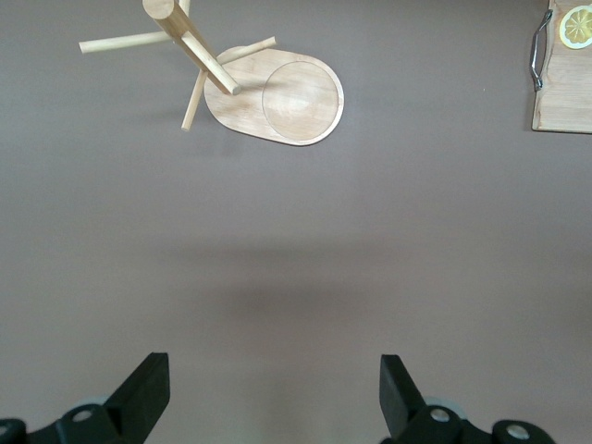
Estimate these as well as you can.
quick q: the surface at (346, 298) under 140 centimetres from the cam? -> Yes
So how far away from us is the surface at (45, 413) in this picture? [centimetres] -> 64.0 centimetres
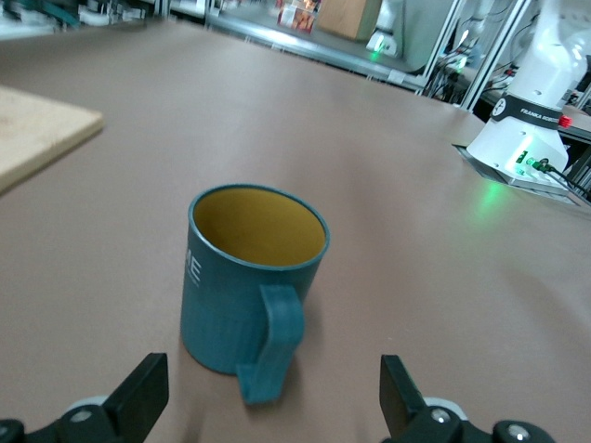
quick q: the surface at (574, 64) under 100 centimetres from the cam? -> Yes
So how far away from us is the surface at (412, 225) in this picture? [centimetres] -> 46.2 centimetres
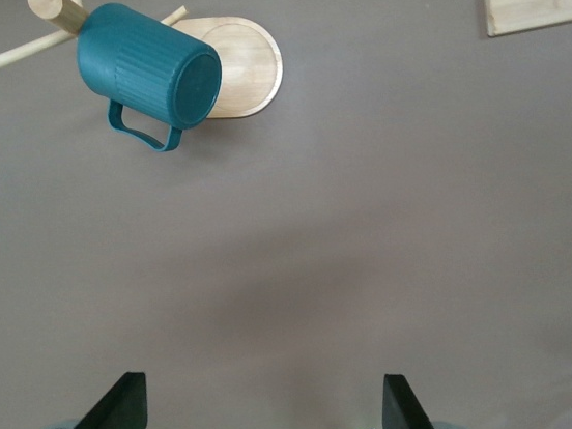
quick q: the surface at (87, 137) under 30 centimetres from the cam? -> No
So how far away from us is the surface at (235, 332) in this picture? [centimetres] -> 65.9 centimetres
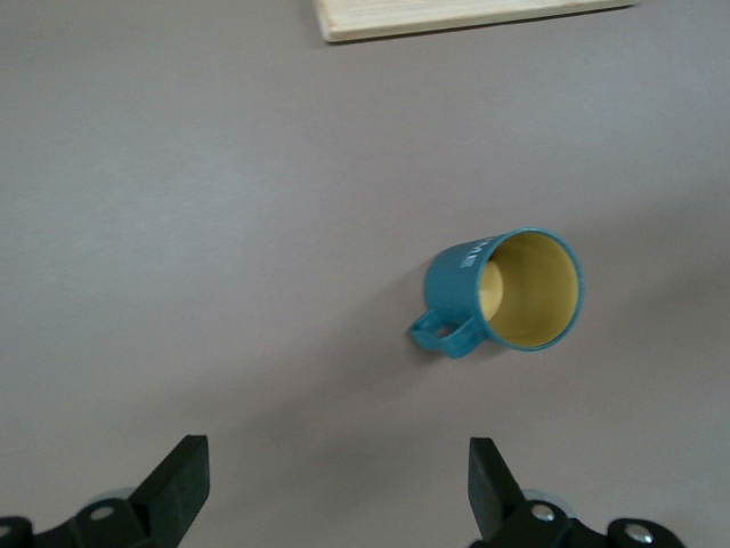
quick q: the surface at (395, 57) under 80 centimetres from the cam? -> Yes
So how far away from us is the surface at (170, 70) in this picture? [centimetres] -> 31.7 centimetres
